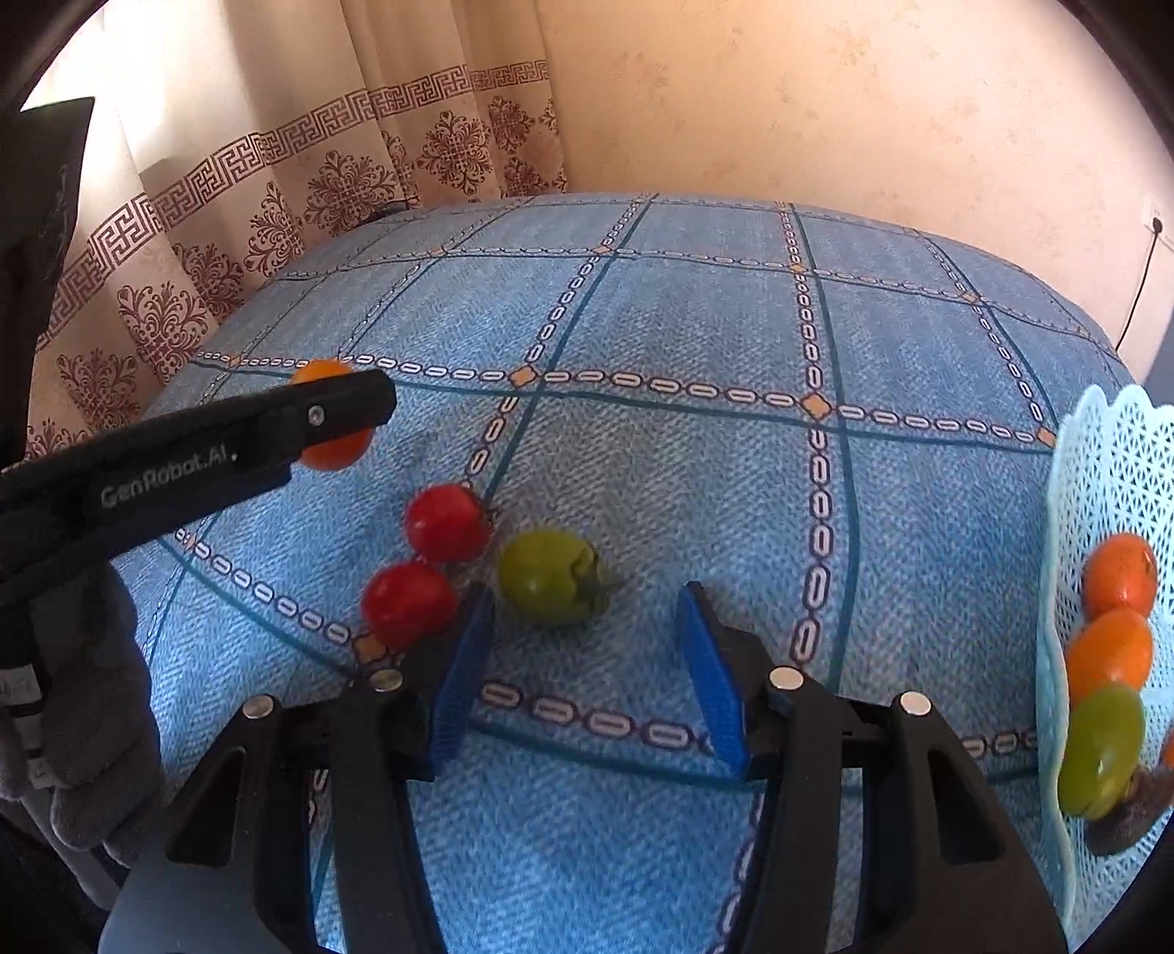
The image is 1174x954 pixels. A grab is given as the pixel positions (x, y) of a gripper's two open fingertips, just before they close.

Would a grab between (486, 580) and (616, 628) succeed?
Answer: Yes

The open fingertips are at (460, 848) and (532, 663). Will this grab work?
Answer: No

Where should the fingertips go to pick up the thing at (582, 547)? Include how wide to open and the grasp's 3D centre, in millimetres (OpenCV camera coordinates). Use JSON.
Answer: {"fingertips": [[530, 663], [574, 525]], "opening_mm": 45, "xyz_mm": [-9, 32, 128]}

